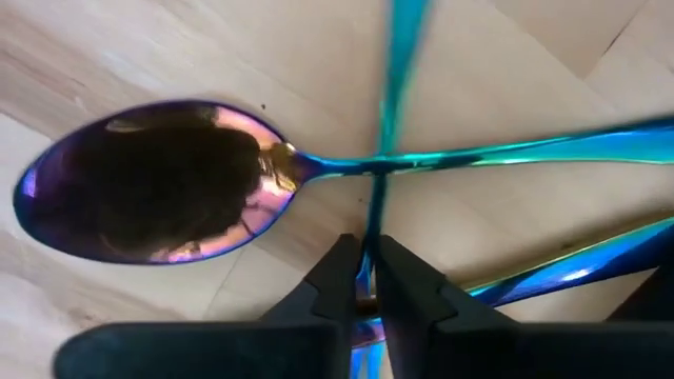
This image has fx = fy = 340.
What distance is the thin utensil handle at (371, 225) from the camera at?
100mm
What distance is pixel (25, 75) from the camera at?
81mm
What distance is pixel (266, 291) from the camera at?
107mm
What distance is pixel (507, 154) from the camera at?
95mm
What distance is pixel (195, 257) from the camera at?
98mm
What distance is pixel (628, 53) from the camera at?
89mm
